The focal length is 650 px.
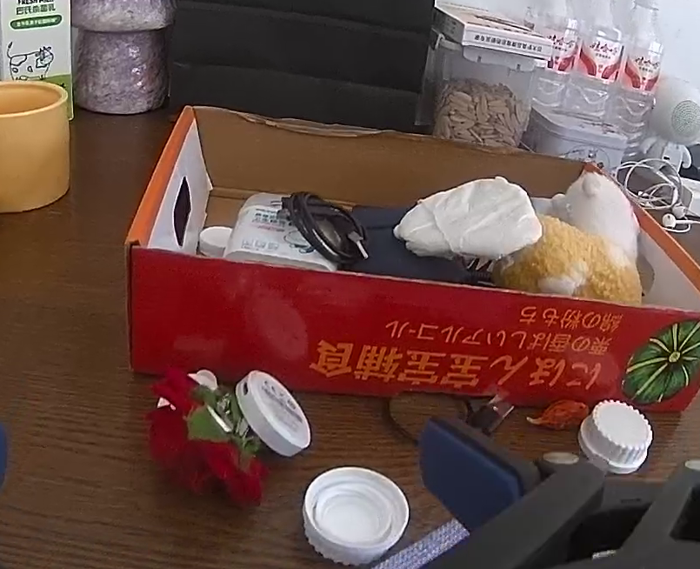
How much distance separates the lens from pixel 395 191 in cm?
51.0

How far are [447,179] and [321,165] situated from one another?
0.10 m

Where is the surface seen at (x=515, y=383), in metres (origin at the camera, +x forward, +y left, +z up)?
(0.327, -0.087, -0.050)

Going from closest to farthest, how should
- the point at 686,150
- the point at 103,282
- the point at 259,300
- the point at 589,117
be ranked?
the point at 259,300, the point at 103,282, the point at 589,117, the point at 686,150

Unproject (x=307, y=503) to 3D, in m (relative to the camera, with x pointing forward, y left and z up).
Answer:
(0.242, 0.014, -0.084)

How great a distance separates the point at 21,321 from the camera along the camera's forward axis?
32.3 centimetres

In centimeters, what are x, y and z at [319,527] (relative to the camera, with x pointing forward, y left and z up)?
(23.3, 0.9, -9.1)

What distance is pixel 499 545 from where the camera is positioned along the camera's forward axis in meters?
0.08

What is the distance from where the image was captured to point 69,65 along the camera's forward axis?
1.879 ft

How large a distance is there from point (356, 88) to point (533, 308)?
1.328 ft

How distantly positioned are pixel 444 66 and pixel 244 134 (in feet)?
0.87

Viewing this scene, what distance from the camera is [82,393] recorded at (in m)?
0.29

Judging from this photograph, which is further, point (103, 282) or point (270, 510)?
point (103, 282)

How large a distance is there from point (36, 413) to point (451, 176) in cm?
35.8

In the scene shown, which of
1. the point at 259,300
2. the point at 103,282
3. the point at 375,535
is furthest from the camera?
the point at 103,282

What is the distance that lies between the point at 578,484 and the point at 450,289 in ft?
0.65

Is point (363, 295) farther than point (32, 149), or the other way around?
point (32, 149)

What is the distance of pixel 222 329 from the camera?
0.29 meters

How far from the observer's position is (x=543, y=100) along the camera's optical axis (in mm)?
717

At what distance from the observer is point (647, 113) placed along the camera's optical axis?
0.74 meters

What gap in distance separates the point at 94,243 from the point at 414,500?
0.881 feet

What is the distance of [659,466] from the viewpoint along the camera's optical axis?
0.32 metres
